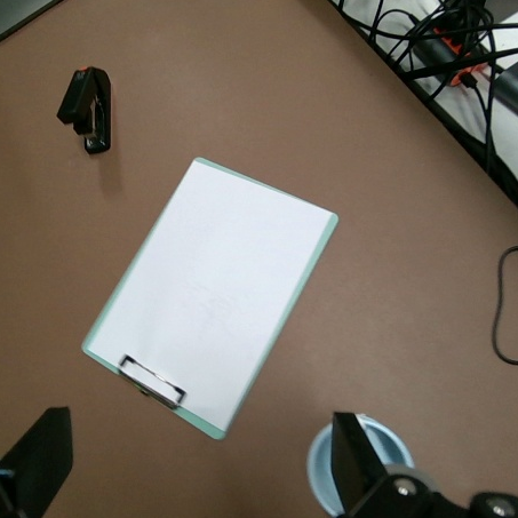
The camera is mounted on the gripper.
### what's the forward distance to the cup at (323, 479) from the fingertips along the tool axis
23.4 cm more.

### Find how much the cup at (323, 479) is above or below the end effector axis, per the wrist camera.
Moving 17.7 cm down aligns it.

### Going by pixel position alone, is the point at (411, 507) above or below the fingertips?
The point at (411, 507) appears below the fingertips in the image.

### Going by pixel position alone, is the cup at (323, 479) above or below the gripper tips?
The cup at (323, 479) appears below the gripper tips in the photo.

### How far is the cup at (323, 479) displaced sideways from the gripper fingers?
About 9.7 cm to the right, I think.

